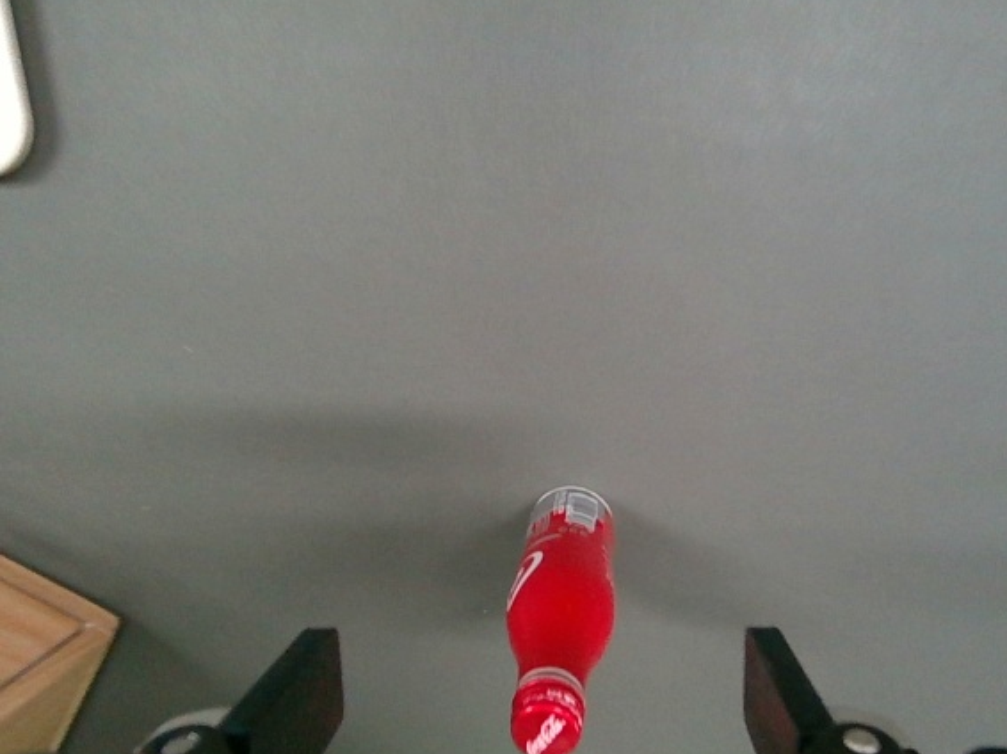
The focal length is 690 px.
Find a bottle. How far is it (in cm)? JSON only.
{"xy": [559, 605], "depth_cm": 29.1}
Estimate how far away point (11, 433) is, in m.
0.416
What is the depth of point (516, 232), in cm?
38.3
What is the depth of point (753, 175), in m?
0.374
